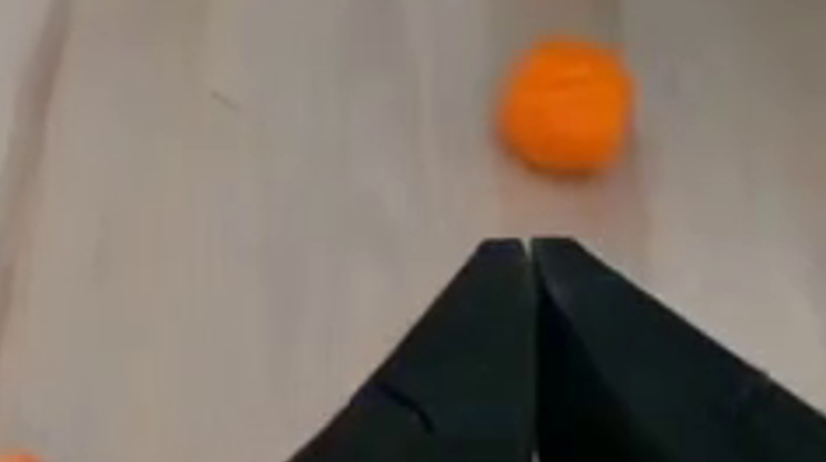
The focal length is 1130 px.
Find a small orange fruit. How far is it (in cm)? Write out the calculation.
Location: (565, 103)
Edges: (565, 40), (565, 173)
Span in the image = 173 - 40 = 133 px
Actual span ≈ 4.1 cm
Depth = focal length * actual span / span in the image = 1130 * 4.1 / 133 = 34.8 cm
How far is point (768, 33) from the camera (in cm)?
39.7
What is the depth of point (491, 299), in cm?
8.9
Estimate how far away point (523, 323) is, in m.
0.085
